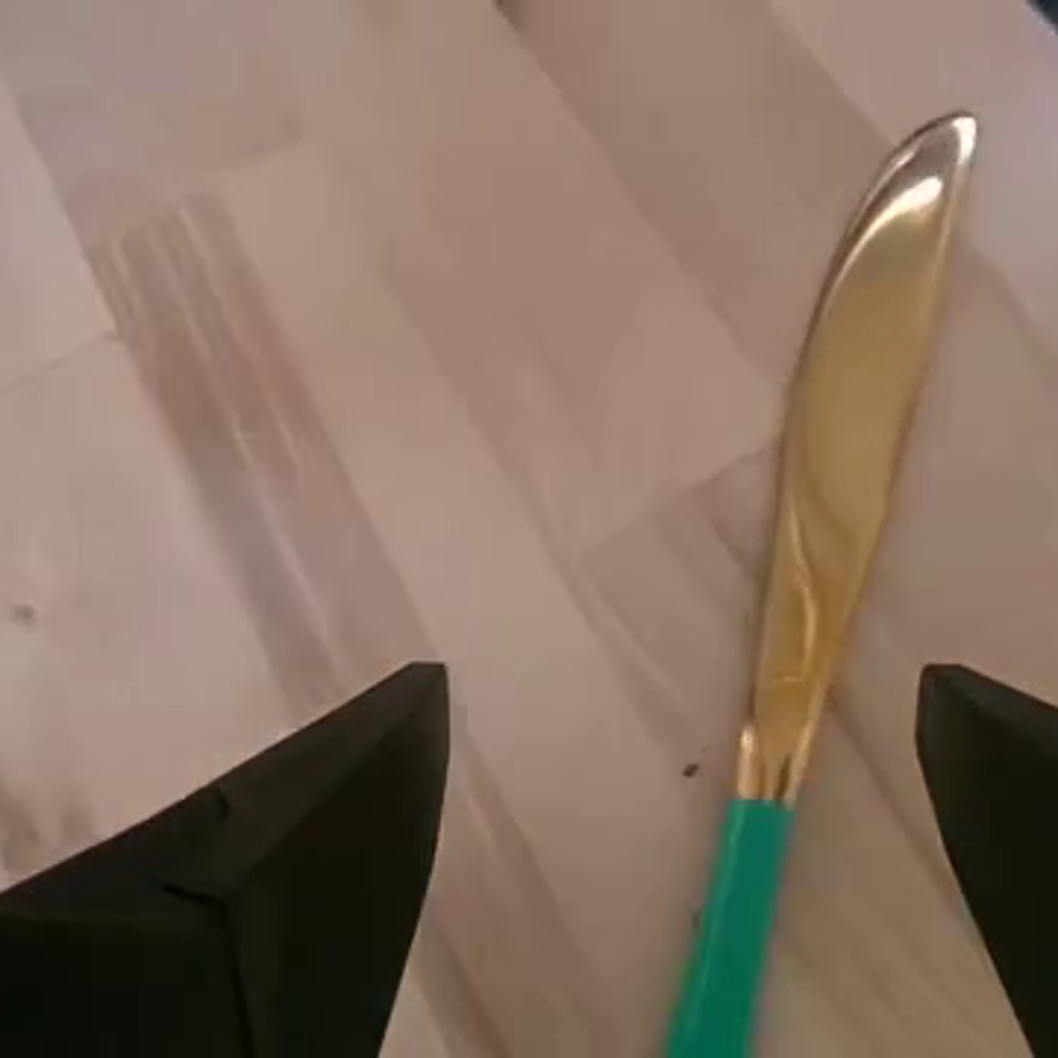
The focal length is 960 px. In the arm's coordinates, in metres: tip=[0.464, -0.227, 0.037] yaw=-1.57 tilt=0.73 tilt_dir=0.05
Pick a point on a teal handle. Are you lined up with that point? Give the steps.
Teal handle: at (718, 918)
Going straight down, the gripper lands at: (696, 752)
Offset right in the picture ~ 0.002 m
Offset up in the picture ~ -0.023 m
Picture right, in the arm's axes = (cos(yaw), sin(yaw)) = (cos(-1.57), sin(-1.57)) = (0.001, -1.000)
Picture up, in the arm's axes = (-sin(yaw), cos(yaw)) = (1.000, 0.001)
Move = offset right * picture right + offset up * picture up = 0.002 * (0.001, -1.000) + (-0.023) * (1.000, 0.001) = (-0.023, -0.002) m
Goal = tip + move = (0.464, -0.227) + (-0.023, -0.002) = (0.441, -0.229) m
Distance to move = sqrt((-0.023)**2 + (-0.002)**2) = 0.023 m
Lined up (within 0.02 m)? 0.023 >= 0.02, so no
